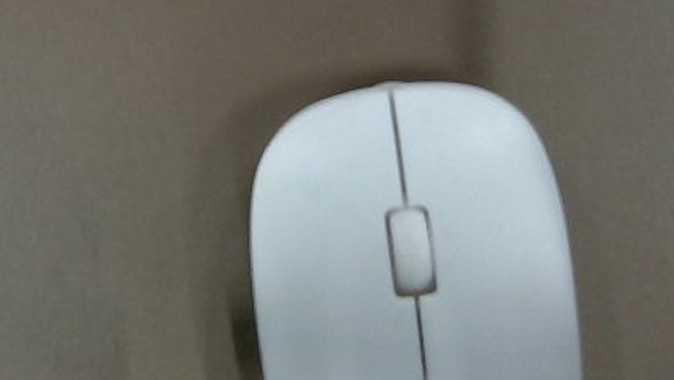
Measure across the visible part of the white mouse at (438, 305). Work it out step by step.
Real span ≈ 5.7 cm
Edges: (257, 318), (575, 297)
Apparent span = sqrt((575 - 257)^2 + (318 - 297)^2) = 319 px
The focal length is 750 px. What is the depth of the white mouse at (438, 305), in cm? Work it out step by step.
Depth = focal length * real span / apparent span = 750 * 5.7 / 319 = 13.4 cm
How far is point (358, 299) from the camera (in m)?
0.133
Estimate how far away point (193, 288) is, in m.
0.156
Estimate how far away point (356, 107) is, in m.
0.132
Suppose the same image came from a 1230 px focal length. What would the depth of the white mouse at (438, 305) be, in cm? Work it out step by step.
Depth = focal length * real span / apparent span = 1230 * 5.7 / 319 = 22.0 cm
